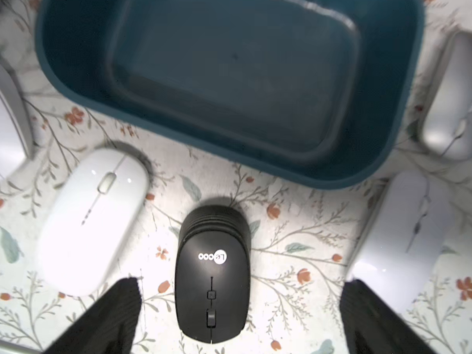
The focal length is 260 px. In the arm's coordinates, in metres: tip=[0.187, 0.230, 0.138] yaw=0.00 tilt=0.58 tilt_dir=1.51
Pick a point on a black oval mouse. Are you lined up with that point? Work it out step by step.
Black oval mouse: at (213, 270)
Going straight down, the gripper lands at: (240, 234)
Gap right in the image ≈ -0.018 m
Gap up in the image ≈ -0.022 m
Image right, in the arm's axes = (cos(yaw), sin(yaw)) = (cos(0.00), sin(0.00)) = (1.000, 0.000)
Image up, in the arm's axes = (-sin(yaw), cos(yaw)) = (0.000, 1.000)
Move = gap right · image right + gap up · image up = -0.018 · (1.000, 0.000) + (-0.022) · (0.000, 1.000) = (-0.018, -0.022) m
Goal = tip + move = (0.187, 0.230) + (-0.018, -0.022) = (0.169, 0.208) m
Distance to move = √((-0.018)² + (-0.022)²) = 0.028 m
Lined up (within 0.02 m)? 0.028 ≥ 0.02, so no
